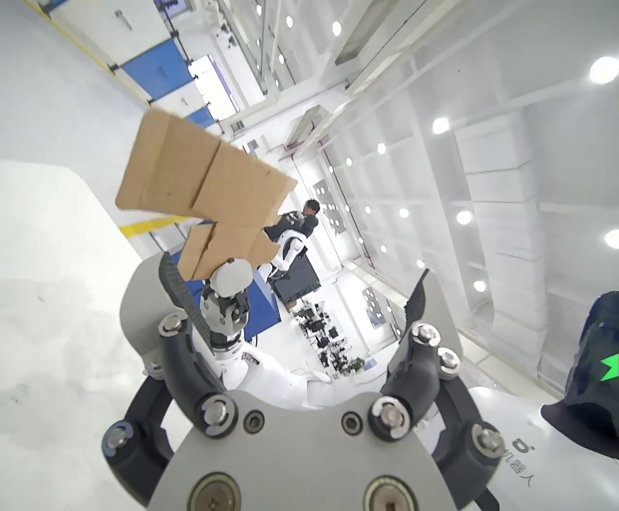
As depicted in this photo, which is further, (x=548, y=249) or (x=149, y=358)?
(x=548, y=249)

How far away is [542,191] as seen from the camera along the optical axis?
11.611 ft

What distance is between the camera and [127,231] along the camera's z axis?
1.768 m

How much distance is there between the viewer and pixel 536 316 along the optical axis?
448.7 centimetres

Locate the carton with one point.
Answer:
(202, 187)

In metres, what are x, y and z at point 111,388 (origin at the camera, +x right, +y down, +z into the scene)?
(-0.297, 0.199, 0.343)

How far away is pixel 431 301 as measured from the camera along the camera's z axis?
0.100 metres

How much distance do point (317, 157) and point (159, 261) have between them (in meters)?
8.506

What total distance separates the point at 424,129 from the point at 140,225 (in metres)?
5.285

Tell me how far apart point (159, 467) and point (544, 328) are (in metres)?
6.944

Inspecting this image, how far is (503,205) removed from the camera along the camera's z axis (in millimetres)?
4164

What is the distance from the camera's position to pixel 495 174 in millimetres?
4007

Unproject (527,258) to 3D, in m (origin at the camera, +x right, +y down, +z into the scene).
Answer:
(4.353, -0.068, 4.212)

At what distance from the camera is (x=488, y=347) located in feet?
18.407

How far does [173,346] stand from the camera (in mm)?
77

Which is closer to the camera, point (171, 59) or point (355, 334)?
point (171, 59)

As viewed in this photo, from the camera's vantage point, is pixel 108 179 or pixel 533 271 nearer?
pixel 108 179

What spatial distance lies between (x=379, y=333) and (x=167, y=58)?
317.21 inches
